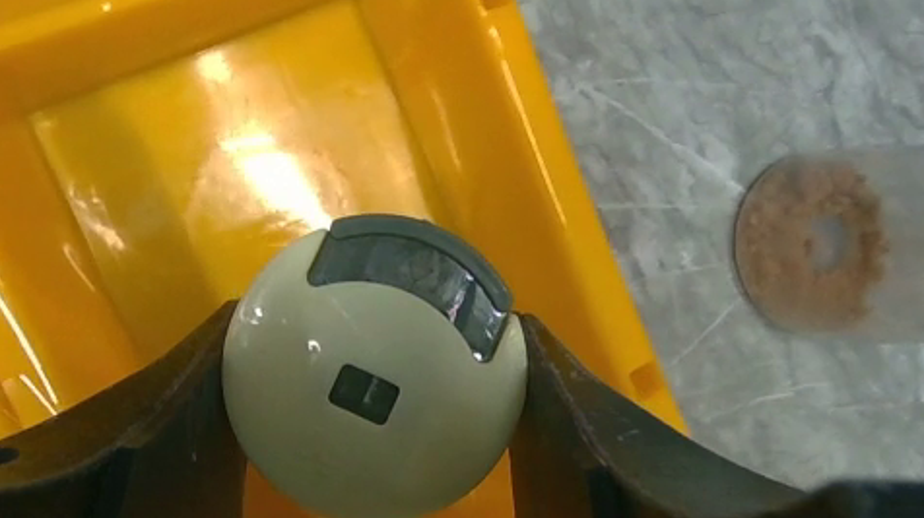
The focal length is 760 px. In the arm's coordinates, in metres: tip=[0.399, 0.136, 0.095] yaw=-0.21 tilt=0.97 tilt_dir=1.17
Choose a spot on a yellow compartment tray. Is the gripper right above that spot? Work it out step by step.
Yellow compartment tray: at (94, 138)
Where the gripper would land: (331, 309)
Offset right in the picture: about -0.067 m
Offset up in the picture: about 0.047 m
Picture right, in the arm's axes = (cos(yaw), sin(yaw)) = (cos(-0.21), sin(-0.21)) = (0.978, -0.208)
Picture up, in the arm's axes = (-sin(yaw), cos(yaw)) = (0.208, 0.978)
Move = offset right * picture right + offset up * picture up = -0.067 * (0.978, -0.208) + 0.047 * (0.208, 0.978) = (-0.056, 0.060) m
Target = tip + move = (0.399, 0.136) + (-0.056, 0.060) = (0.343, 0.196) m
Length of the move = sqrt((-0.056)^2 + 0.060^2) = 0.082 m
Lined up (within 0.02 m)? 0.082 >= 0.02, so no
